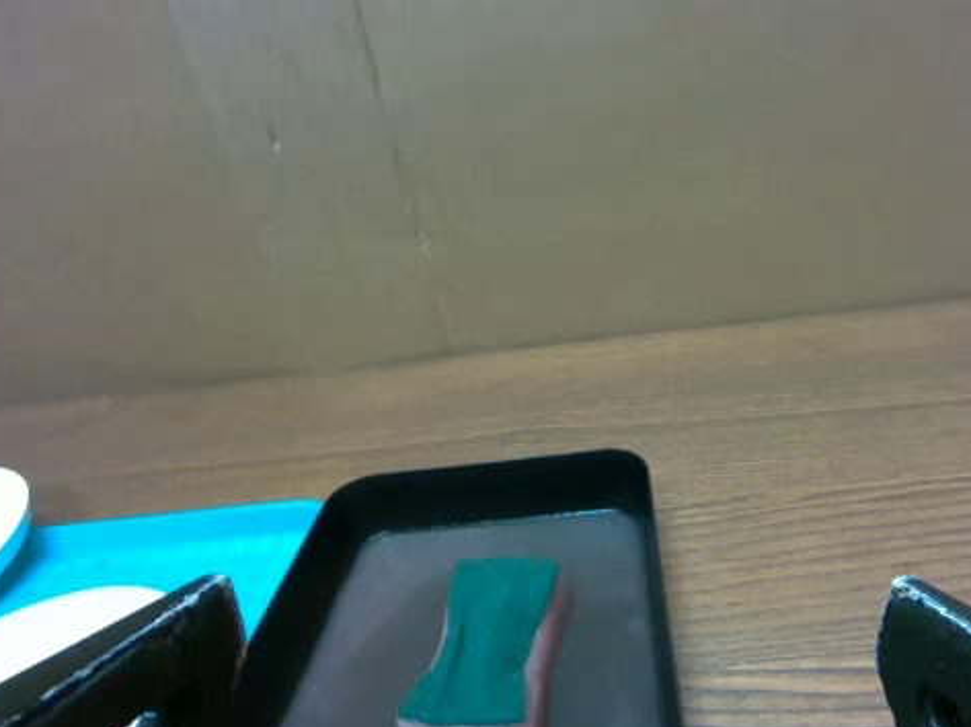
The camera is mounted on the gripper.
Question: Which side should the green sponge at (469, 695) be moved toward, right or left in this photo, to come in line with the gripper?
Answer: Right

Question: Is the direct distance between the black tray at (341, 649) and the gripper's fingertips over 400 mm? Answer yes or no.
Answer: No

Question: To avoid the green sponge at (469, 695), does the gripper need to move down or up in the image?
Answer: Up

